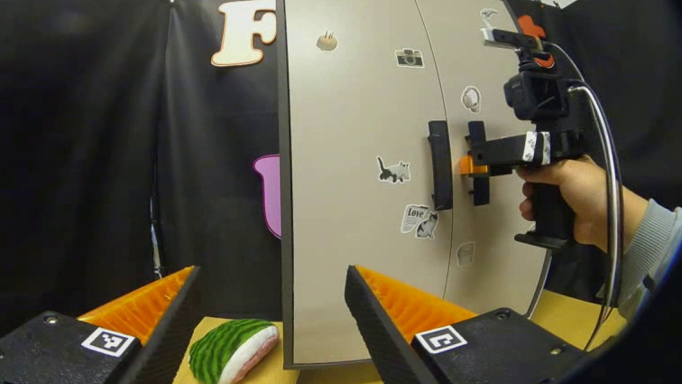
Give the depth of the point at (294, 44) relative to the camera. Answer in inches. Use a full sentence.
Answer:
Along the camera's viewing axis, the point at (294, 44) is 15.1 inches out.
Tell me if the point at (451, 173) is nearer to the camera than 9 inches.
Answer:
no
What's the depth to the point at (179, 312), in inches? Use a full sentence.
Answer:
The camera is separated from the point at (179, 312) by 3.9 inches.
